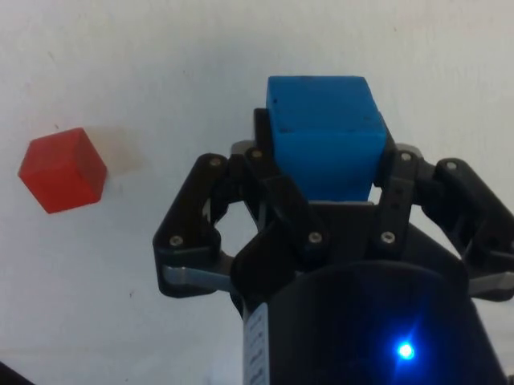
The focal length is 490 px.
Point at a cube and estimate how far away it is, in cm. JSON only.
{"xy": [63, 170], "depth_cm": 40.6}
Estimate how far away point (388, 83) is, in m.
0.437
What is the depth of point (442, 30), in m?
0.408
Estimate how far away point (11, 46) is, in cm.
38.3
